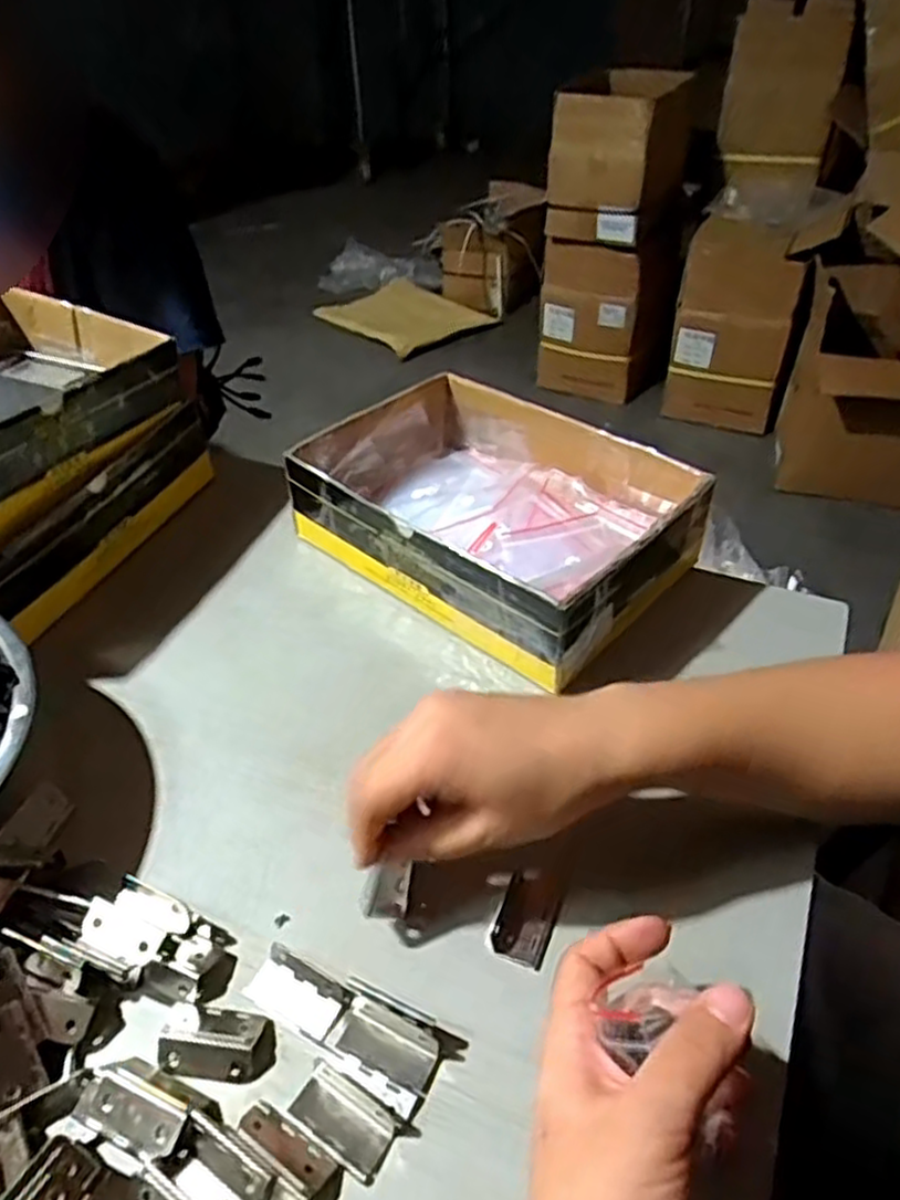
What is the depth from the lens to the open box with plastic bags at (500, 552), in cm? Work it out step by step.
Opposite edges: (338, 422), (646, 609)
Physical size parallel to the image plane ≈ 26.0 cm
Size in pixels = √((646 - 338)² + (609 - 422)²) = 360 px
Focal length ≈ 800 px
Depth = focal length · physical size / size in pixels = 800 · 26.0 / 360 = 57.8 cm
